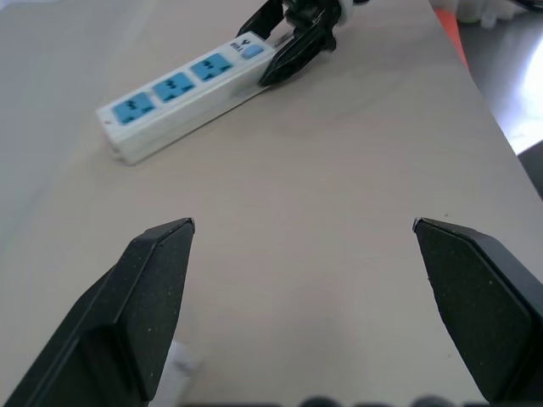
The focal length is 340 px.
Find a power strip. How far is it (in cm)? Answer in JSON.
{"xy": [168, 108], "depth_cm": 28.5}
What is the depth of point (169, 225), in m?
0.09
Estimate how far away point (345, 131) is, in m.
0.27
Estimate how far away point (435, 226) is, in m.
0.09
